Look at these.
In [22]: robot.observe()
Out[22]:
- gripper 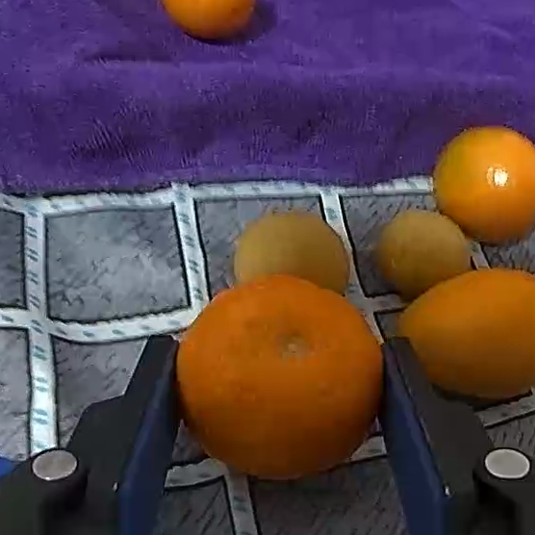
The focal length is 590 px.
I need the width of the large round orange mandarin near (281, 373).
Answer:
~1.5 in
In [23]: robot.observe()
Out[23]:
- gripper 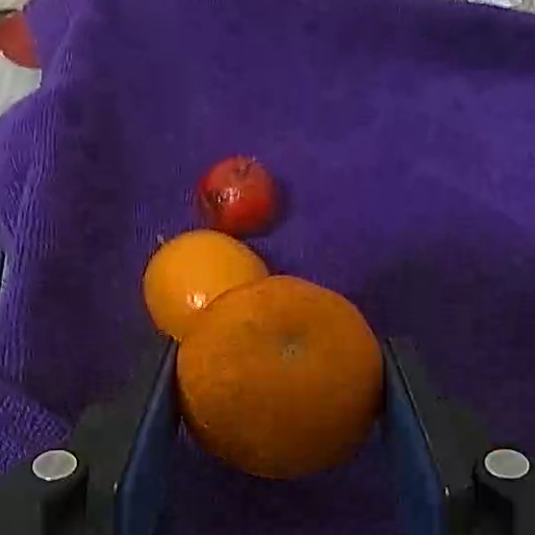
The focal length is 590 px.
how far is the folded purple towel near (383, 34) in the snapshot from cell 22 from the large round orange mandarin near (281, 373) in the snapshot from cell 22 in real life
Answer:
~6.5 in
